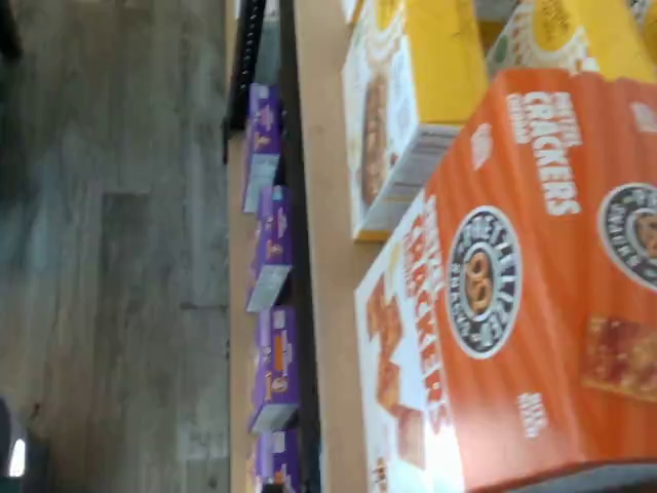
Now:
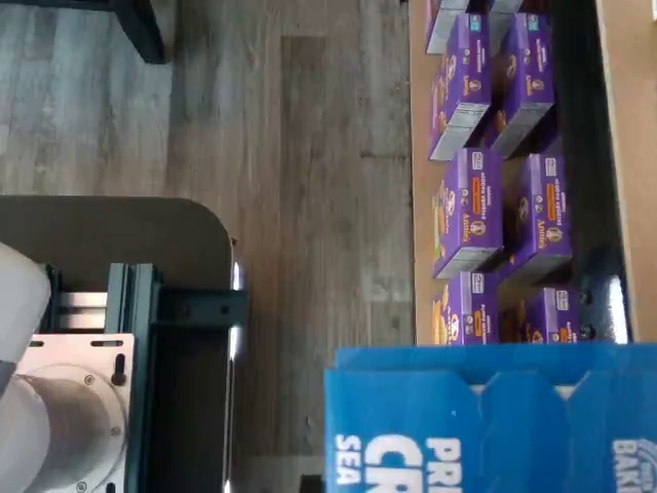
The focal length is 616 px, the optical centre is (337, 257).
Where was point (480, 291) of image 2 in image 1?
[281, 450]
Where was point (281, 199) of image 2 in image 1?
[94, 356]
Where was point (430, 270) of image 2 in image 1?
[244, 425]
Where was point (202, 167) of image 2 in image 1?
[8, 325]
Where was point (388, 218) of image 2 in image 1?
[208, 370]
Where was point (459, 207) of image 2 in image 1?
[262, 365]
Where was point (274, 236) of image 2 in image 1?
[84, 396]
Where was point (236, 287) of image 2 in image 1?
[15, 471]
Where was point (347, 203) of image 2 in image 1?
[165, 357]
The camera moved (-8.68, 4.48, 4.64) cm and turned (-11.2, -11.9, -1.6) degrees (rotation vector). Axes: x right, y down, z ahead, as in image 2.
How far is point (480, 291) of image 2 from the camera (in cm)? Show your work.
Same point in image 1: (281, 450)
Lens distortion: small
Corrected for the turn = (281, 450) rotated by (11.2, 11.9, 1.6) degrees = (406, 324)
Shift in x = 406 − 480 = -74 px
Pixels from centre = 406 − 337 = 69 px
Depth = (focal length × move right − pixels from centre × move ahead) / shift = (616 × (-8.68) − 69 × 4.64) / (-74) = (-5346.88 − 320.16) / (-74) = -5667.04 / (-74) = 76.6 cm
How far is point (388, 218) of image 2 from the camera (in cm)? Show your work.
Same point in image 1: (208, 370)
Lens distortion: small
Corrected for the turn = (208, 370) rotated by (11.2, 11.9, 1.6) degrees = (338, 245)
Shift in x = 338 − 388 = -50 px
Pixels from centre = 338 − 337 = 1 px
Depth = (focal length × move right − pixels from centre × move ahead) / shift = (616 × (-8.68) − 1 × 4.64) / (-50) = (-5346.88 − 4.64) / (-50) = -5351.52 / (-50) = 107.0 cm
